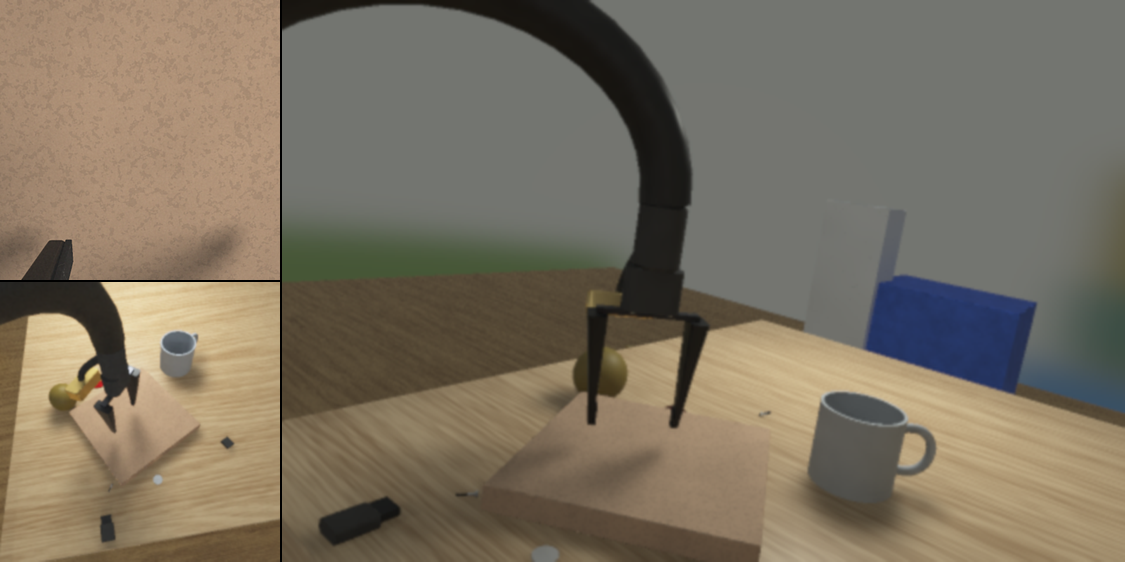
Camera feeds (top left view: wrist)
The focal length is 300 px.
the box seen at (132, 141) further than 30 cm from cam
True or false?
False
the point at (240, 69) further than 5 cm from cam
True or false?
True
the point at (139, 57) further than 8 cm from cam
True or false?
True
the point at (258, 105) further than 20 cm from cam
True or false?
False
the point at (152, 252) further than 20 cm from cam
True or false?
False
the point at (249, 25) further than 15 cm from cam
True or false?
False
